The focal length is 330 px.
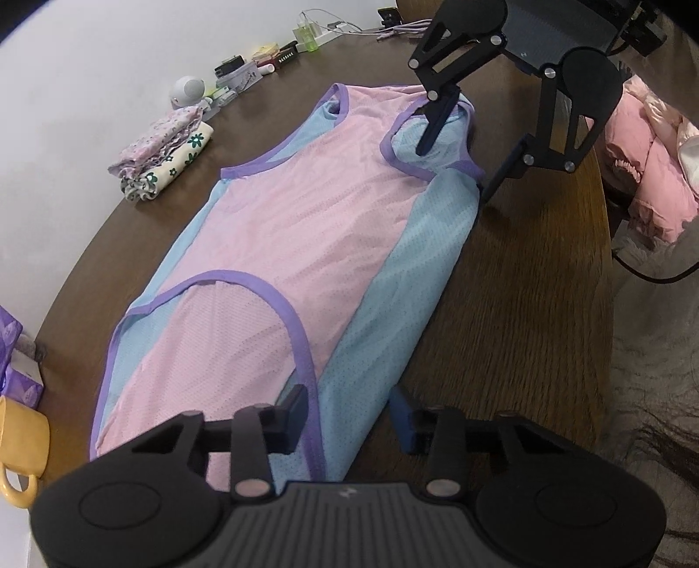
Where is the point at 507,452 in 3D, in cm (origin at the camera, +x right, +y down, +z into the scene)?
(4.0, 3.4, 6.9)

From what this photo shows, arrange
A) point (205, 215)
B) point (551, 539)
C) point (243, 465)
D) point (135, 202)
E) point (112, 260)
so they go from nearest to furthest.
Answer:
point (551, 539)
point (243, 465)
point (205, 215)
point (112, 260)
point (135, 202)

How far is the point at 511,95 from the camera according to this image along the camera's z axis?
0.986 ft

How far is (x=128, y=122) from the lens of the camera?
50.3cm

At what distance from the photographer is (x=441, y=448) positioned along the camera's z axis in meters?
0.077

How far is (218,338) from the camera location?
0.233 meters

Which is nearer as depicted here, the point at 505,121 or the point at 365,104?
the point at 505,121

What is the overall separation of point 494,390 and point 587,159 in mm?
242

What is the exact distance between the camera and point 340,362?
19.1cm

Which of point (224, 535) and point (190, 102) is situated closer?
point (224, 535)

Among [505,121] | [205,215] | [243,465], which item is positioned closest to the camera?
[243,465]

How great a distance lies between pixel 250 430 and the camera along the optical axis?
86 millimetres

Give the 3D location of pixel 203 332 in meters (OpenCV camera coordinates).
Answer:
(-0.116, 0.014, 0.241)

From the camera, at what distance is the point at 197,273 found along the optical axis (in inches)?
11.04

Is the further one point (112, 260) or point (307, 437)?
point (112, 260)

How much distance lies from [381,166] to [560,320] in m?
0.201

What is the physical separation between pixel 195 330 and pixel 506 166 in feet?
0.873

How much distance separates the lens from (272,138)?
399mm

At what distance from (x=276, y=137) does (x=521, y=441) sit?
0.451 m

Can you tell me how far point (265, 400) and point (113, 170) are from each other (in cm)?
53.0

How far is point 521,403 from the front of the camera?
14.9 cm

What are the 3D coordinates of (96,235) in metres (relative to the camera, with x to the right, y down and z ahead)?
(-0.523, -0.167, 0.508)

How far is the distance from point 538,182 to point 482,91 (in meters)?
0.203
